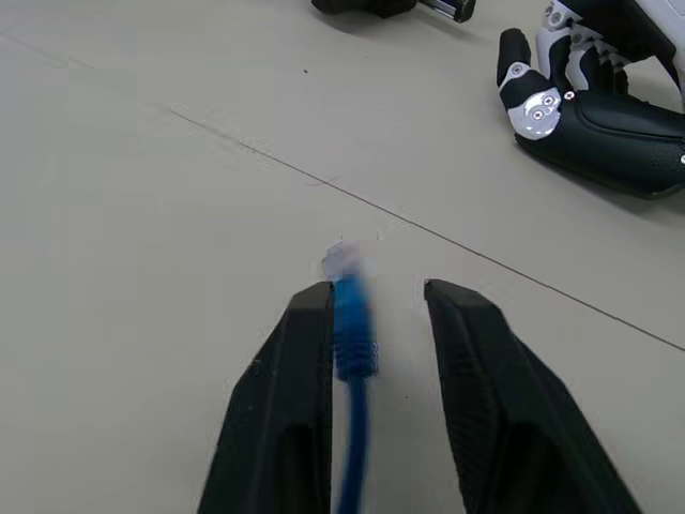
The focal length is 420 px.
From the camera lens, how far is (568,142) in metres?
0.174

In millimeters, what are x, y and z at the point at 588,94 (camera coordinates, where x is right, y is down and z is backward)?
(105, -68, -176)

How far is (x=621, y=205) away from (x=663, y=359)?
7.3cm

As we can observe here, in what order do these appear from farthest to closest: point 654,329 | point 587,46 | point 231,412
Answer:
point 587,46 > point 654,329 > point 231,412

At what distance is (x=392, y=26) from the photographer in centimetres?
26.0

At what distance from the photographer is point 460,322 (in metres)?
0.075

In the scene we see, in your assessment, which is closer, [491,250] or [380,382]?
[380,382]

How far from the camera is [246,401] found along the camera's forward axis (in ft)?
0.212

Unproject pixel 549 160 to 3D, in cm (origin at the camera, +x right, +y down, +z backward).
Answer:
(9.4, -4.3, -18.6)

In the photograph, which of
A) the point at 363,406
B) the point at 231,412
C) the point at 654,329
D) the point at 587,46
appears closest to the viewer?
the point at 231,412

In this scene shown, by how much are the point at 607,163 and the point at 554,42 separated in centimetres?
6.7

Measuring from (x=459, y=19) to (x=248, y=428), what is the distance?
0.271 meters

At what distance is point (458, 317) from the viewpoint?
0.076 meters

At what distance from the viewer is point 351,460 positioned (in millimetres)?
92

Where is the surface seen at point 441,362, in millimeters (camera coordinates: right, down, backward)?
(21, 21, -85)

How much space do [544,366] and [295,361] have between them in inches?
1.56

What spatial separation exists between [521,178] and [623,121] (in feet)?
0.136

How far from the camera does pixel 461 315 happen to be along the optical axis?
7.6cm

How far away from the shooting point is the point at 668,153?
0.505 ft

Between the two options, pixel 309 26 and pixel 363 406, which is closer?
pixel 363 406

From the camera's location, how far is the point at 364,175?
173mm

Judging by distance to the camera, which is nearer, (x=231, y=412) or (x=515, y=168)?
(x=231, y=412)

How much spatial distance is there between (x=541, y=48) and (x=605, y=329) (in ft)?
0.444
